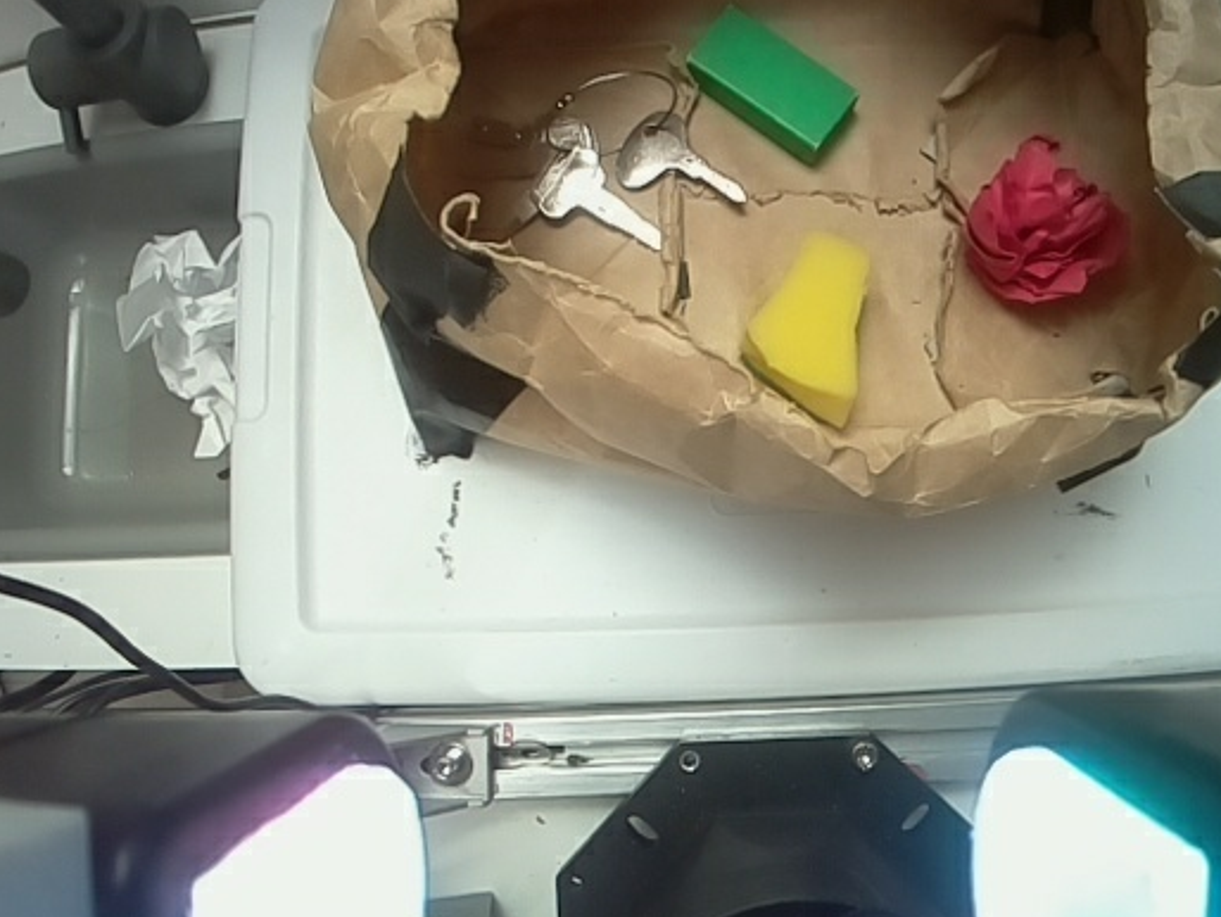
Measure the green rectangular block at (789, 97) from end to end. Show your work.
True span ≈ 6.1 cm
Opposite edges: (704, 37), (836, 130)
Span in pixels = √((836 - 704)² + (130 - 37)²) = 161 px
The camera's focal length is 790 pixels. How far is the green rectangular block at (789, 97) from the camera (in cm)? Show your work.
Depth = focal length · true span / span in pixels = 790 · 6.1 / 161 = 29.9 cm
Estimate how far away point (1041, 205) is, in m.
0.249
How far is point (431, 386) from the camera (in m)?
0.232
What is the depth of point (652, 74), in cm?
29.8
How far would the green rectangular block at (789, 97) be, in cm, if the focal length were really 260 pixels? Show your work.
Depth = focal length · true span / span in pixels = 260 · 6.1 / 161 = 9.9 cm
